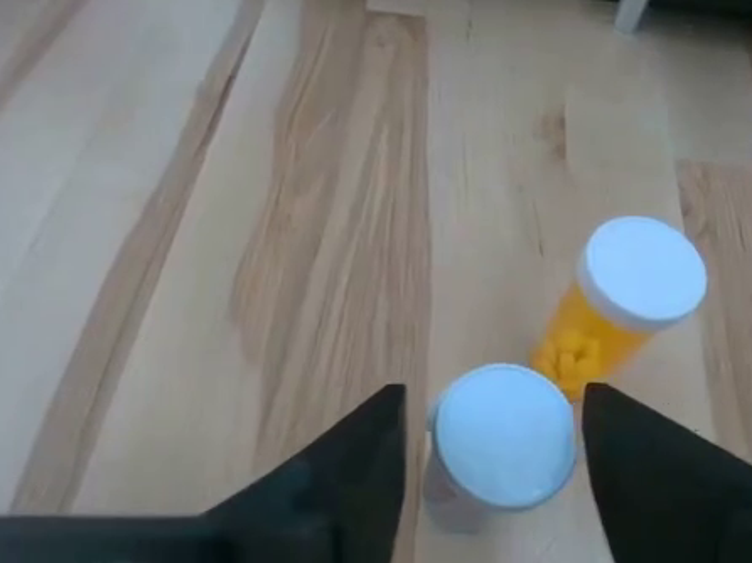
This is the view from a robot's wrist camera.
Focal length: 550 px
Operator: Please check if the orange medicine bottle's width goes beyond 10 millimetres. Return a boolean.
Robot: True
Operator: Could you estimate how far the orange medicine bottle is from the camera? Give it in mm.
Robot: It's roughly 114 millimetres from the lens.
